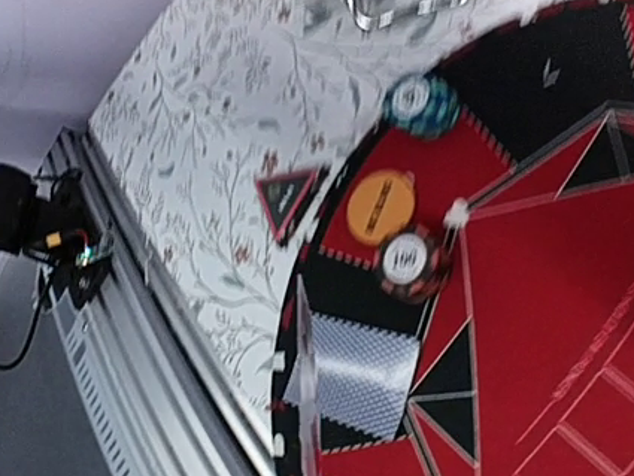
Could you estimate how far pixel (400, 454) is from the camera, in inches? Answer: Pixel (400, 454) sits about 10.7 inches away.
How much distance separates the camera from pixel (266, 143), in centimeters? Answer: 41.3 centimeters from the camera.
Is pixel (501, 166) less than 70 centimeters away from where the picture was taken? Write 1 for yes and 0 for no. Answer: 1
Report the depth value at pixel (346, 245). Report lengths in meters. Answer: I'd say 0.335 meters.
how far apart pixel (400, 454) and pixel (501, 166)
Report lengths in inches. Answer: It's about 7.0 inches.
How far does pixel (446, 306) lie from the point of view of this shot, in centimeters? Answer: Maybe 28.4 centimeters.
